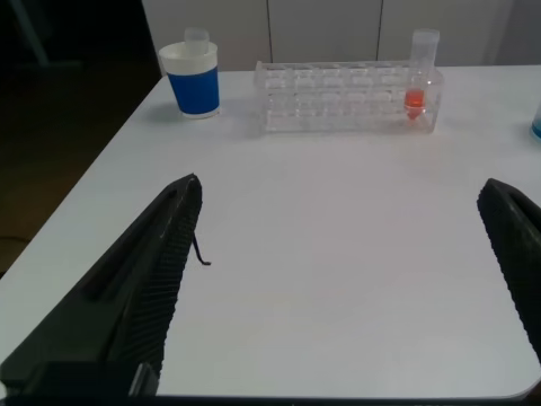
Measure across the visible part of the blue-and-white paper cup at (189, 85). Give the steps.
Real size ≈ 9.4 cm
Edges: (188, 49), (191, 117)
Size in the image = √((191 − 188)² + (117 − 49)²) = 68 px
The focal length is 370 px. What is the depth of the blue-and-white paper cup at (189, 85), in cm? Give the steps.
Depth = focal length × real size / size in the image = 370 × 9.4 / 68 = 51.1 cm
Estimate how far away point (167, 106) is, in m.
0.56
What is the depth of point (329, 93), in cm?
46.4
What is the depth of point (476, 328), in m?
0.27
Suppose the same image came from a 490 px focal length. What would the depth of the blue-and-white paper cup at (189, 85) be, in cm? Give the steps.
Depth = focal length × real size / size in the image = 490 × 9.4 / 68 = 67.7 cm
